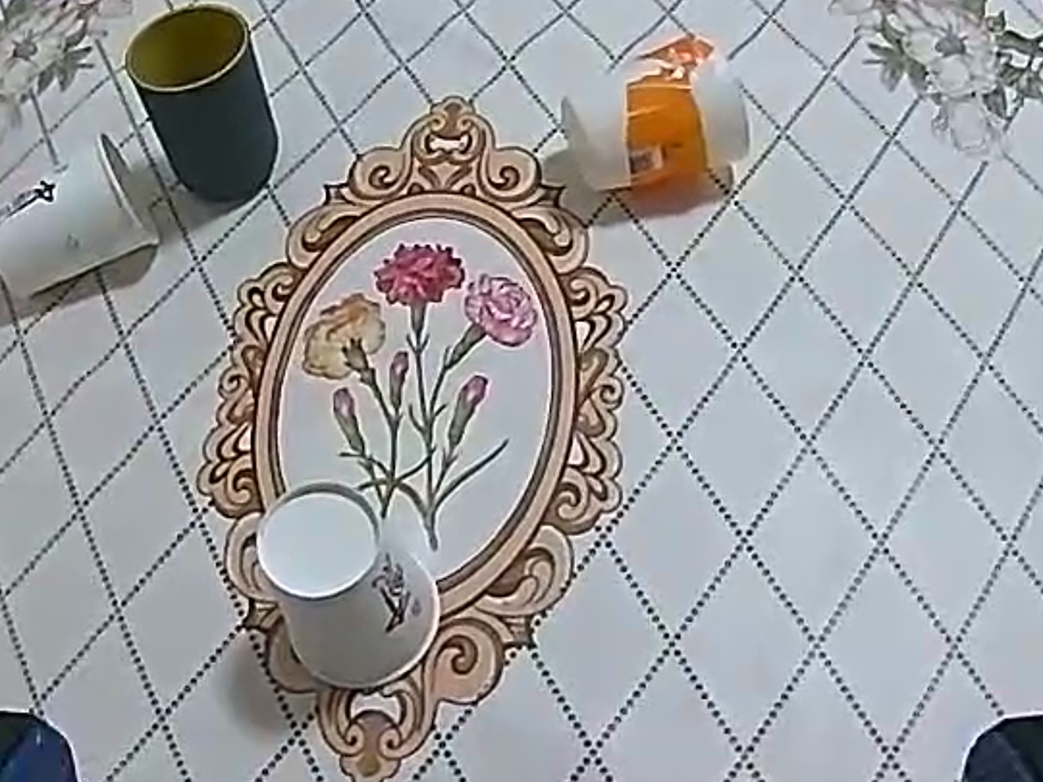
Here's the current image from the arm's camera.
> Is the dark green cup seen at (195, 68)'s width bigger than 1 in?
Yes.
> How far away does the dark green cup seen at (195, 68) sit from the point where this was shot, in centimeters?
66.1 cm.
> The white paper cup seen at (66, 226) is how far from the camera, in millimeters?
643 mm.
